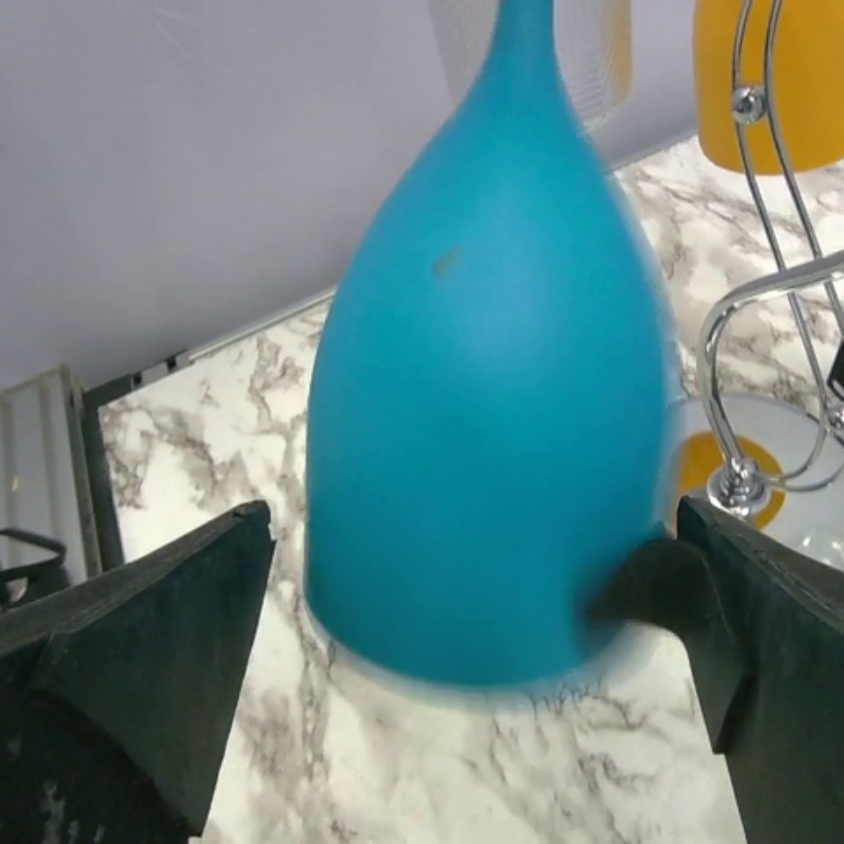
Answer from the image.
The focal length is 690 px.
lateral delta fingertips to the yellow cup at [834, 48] 13.3 cm right.
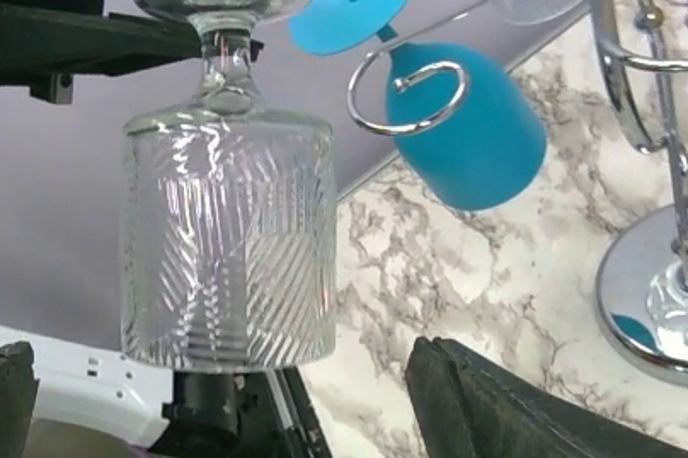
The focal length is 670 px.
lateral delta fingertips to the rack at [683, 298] 30.6 cm right.
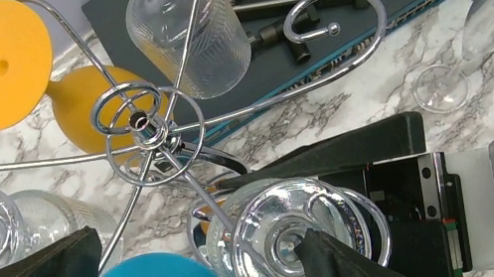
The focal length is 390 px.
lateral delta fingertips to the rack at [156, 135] 2.5 cm left.
